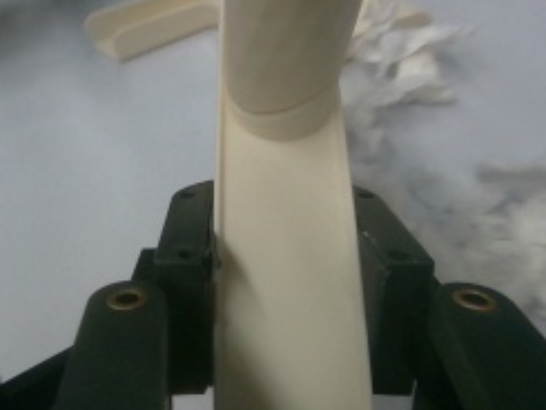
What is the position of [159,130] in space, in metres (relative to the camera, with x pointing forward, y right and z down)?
(0.268, -0.064, -0.042)

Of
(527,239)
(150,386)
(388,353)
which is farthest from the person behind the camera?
(527,239)

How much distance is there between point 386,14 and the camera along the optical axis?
242 millimetres

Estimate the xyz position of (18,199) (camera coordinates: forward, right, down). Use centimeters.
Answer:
(25.6, -14.1, -0.3)

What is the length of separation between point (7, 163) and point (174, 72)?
0.372 ft

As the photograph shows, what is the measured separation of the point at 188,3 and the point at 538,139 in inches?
8.59

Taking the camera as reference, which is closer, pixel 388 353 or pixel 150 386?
pixel 150 386

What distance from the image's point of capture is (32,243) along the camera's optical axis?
23.9cm

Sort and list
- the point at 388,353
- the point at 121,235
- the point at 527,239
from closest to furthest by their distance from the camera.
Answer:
the point at 388,353 → the point at 527,239 → the point at 121,235

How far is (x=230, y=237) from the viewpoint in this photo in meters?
0.089

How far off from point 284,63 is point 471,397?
5.6 cm

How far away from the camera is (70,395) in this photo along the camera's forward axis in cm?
5.3

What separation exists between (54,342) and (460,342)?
0.195 metres

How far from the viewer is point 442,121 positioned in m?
0.248

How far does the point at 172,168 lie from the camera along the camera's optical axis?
0.829ft

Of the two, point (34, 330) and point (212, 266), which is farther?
point (34, 330)

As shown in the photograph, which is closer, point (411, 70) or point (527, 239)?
point (527, 239)

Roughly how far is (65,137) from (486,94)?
0.756 feet

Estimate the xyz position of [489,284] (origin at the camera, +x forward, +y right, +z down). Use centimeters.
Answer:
(20.3, 8.6, 3.2)

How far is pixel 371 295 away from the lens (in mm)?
84

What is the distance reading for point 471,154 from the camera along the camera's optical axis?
0.774 ft

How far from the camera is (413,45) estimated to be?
24.6 centimetres
